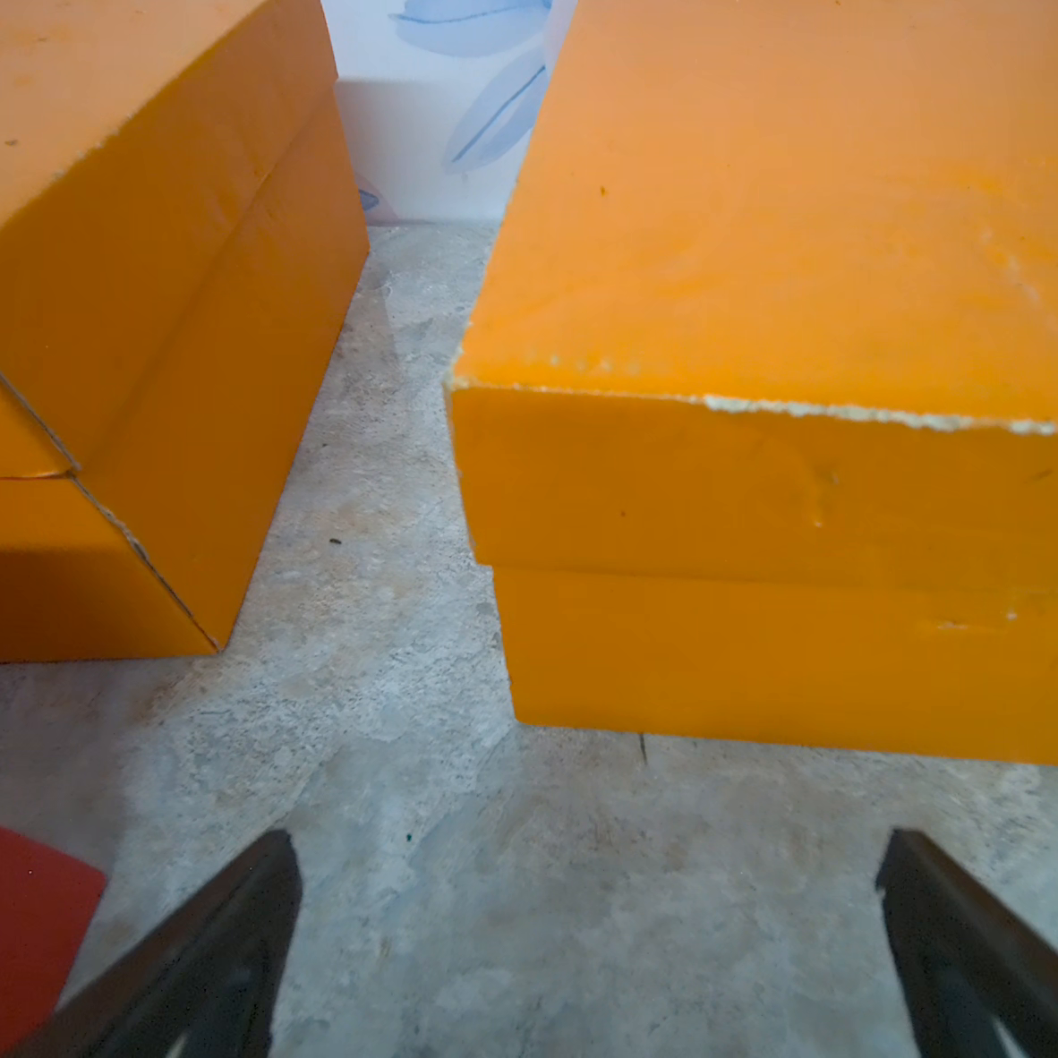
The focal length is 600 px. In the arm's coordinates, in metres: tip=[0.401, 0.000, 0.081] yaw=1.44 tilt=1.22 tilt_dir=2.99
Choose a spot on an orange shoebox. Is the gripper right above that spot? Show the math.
Orange shoebox: at (976, 411)
Where the gripper would land: (599, 952)
Gap right in the picture ≈ 0.052 m
Gap up in the picture ≈ 0.043 m
Picture right, in the arm's axes = (cos(yaw), sin(yaw)) = (cos(1.44), sin(1.44)) = (0.130, 0.991)
Picture up, in the arm's axes = (-sin(yaw), cos(yaw)) = (-0.991, 0.130)
Move = gap right * picture right + gap up * picture up = 0.052 * (0.130, 0.991) + 0.043 * (-0.991, 0.130) = (-0.036, 0.057) m
New position = tip + move = (0.401, 0.000) + (-0.036, 0.057) = (0.365, 0.057) m
Length of the move = sqrt((-0.036)^2 + 0.057^2) = 0.067 m
Lined up (within 0.02 m)? 0.067 >= 0.02, so no
